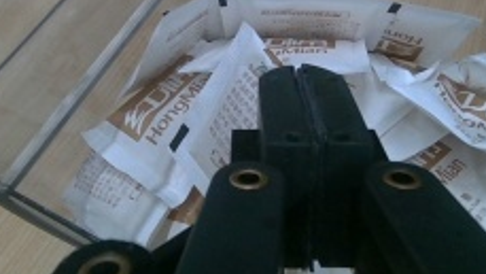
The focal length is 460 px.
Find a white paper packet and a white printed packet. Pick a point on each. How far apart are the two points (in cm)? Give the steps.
White paper packet: pixel (117, 211), depth ≈ 16.1 cm
White printed packet: pixel (130, 139), depth ≈ 17.2 cm
Difference in the image plane ≈ 2.4 cm
Depth difference = 17.2 − 16.1 = 1.1 cm
Straight-line distance = √(difference in the image plane² + depth difference²) = √(2.4² + 1.1²) = 2.6 cm
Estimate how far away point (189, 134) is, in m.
0.16
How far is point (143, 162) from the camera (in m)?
0.17
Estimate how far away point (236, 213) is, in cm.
6.5
